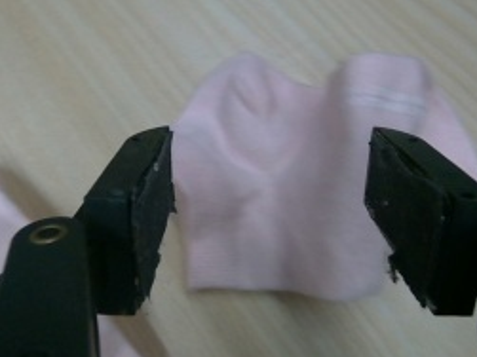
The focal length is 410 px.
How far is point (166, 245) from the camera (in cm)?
15.5
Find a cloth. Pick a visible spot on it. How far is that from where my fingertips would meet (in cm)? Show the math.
Where the fingertips would meet: at (267, 156), depth: about 11.2 cm
Cloth: at (270, 149), depth: about 17.0 cm
Forward = object depth - fingertip depth = 17.0 - 11.2 = 5.8 cm
Right of the fingertips: about 0.6 cm
Down from the fingertips: about 0.0 cm
Straight-line distance = sqrt(forward^2 + right^2 + down^2) = sqrt(5.8^2 + 0.6^2 + 0.0^2) = 5.8 cm
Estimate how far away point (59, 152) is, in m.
0.16
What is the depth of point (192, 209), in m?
0.16
